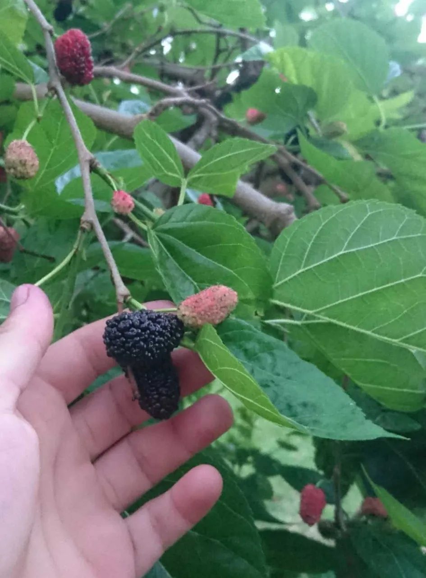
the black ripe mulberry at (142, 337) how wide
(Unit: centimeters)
1.6 centimeters
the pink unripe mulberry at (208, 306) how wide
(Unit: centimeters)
1.1 centimeters
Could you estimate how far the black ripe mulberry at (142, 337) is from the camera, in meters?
0.217 meters
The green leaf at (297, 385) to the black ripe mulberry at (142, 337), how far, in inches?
1.8 inches
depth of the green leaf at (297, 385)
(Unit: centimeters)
21.9 centimeters
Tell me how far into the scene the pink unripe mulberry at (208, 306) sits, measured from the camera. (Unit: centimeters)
22.4 centimeters
